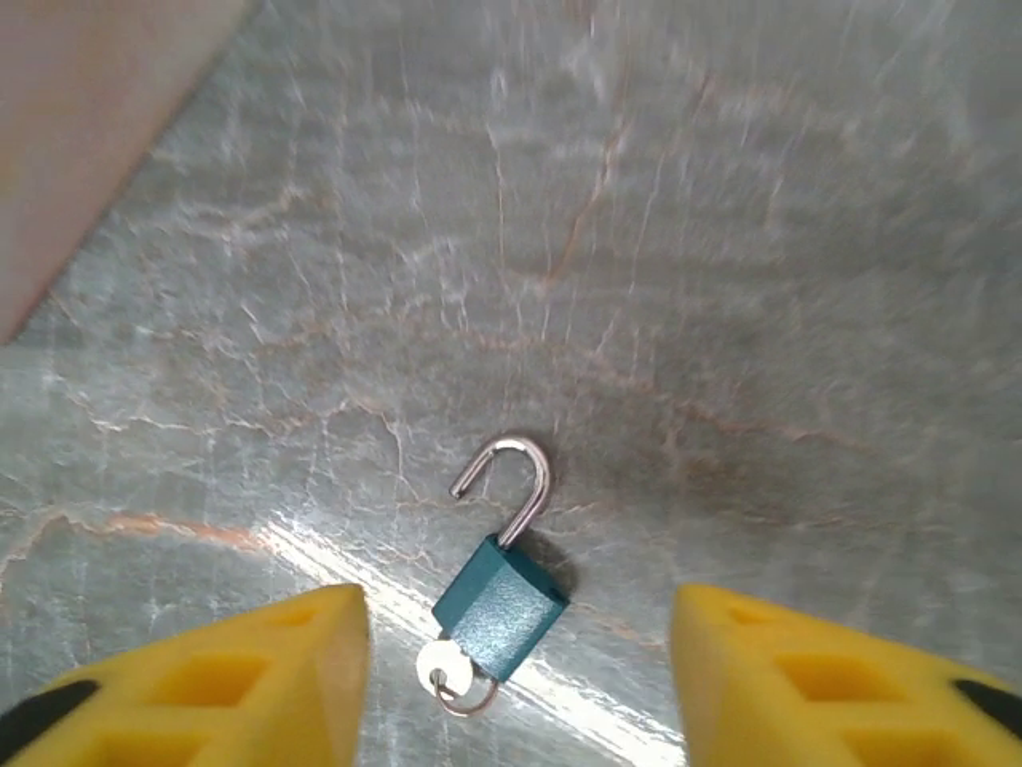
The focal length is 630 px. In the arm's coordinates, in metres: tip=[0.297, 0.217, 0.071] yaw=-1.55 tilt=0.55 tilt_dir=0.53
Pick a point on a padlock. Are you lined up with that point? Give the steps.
Padlock: pixel (499, 604)
Going straight down, the gripper lands at: (588, 532)
Gap right in the picture ≈ -0.019 m
Gap up in the picture ≈ -0.016 m
Picture right, in the arm's axes = (cos(yaw), sin(yaw)) = (cos(-1.55), sin(-1.55)) = (0.021, -1.000)
Picture up, in the arm's axes = (-sin(yaw), cos(yaw)) = (1.000, 0.021)
Move = gap right × picture right + gap up × picture up = -0.019 × (0.021, -1.000) + (-0.016) × (1.000, 0.021) = (-0.016, 0.019) m
Goal = tip + move = (0.297, 0.217) + (-0.016, 0.019) = (0.281, 0.236) m
Length of the move = √((-0.016)² + 0.019²) = 0.025 m
Lined up (within 0.02 m)? 0.025 ≥ 0.02, so no
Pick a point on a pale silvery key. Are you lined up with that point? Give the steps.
Pale silvery key: pixel (447, 673)
Going straight down, the gripper lands at: (588, 532)
Gap right in the picture ≈ -0.035 m
Gap up in the picture ≈ -0.036 m
Picture right, in the arm's axes = (cos(yaw), sin(yaw)) = (cos(-1.55), sin(-1.55)) = (0.021, -1.000)
Picture up, in the arm's axes = (-sin(yaw), cos(yaw)) = (1.000, 0.021)
Move = gap right × picture right + gap up × picture up = -0.035 × (0.021, -1.000) + (-0.036) × (1.000, 0.021) = (-0.037, 0.034) m
Goal = tip + move = (0.297, 0.217) + (-0.037, 0.034) = (0.260, 0.251) m
Length of the move = √((-0.037)² + 0.034²) = 0.050 m
Lined up (within 0.02 m)? 0.050 ≥ 0.02, so no
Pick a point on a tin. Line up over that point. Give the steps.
Tin: pixel (96, 128)
Going straight down, the gripper lands at: (588, 532)
Gap right in the picture ≈ -0.143 m
Gap up in the picture ≈ 0.110 m
Picture right, in the arm's axes = (cos(yaw), sin(yaw)) = (cos(-1.55), sin(-1.55)) = (0.021, -1.000)
Picture up, in the arm's axes = (-sin(yaw), cos(yaw)) = (1.000, 0.021)
Move = gap right × picture right + gap up × picture up = -0.143 × (0.021, -1.000) + 0.110 × (1.000, 0.021) = (0.107, 0.145) m
Goal = tip + move = (0.297, 0.217) + (0.107, 0.145) = (0.404, 0.362) m
Length of the move = √(0.107² + 0.145²) = 0.180 m
Lined up before the move (within 0.02 m)? 0.180 ≥ 0.02, so no
